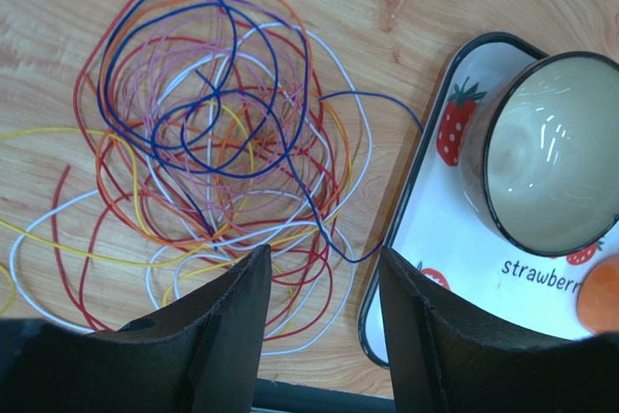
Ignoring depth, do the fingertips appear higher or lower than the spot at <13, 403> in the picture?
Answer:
higher
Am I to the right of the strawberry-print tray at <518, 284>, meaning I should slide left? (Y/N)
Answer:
N
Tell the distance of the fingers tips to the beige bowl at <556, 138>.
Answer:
8.8 in
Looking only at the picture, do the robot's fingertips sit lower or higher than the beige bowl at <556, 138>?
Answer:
lower
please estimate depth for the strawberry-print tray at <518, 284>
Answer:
12.9 in
